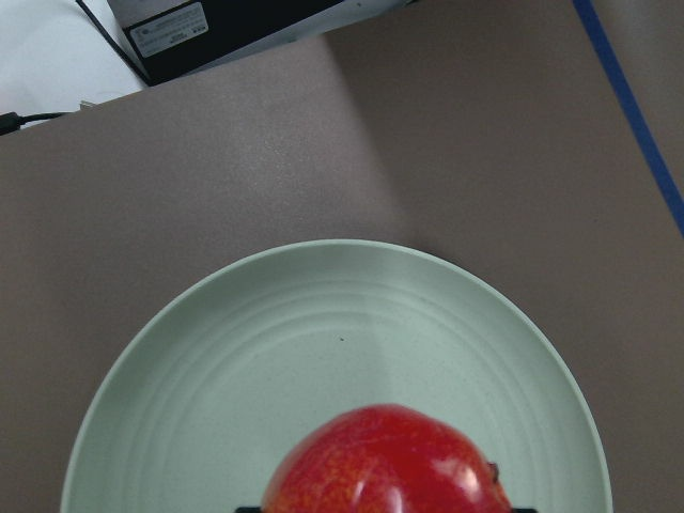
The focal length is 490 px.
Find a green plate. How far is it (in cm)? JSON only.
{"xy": [307, 331], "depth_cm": 24.5}
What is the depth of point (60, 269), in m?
0.251
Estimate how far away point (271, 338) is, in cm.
24.2
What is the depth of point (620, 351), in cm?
26.0
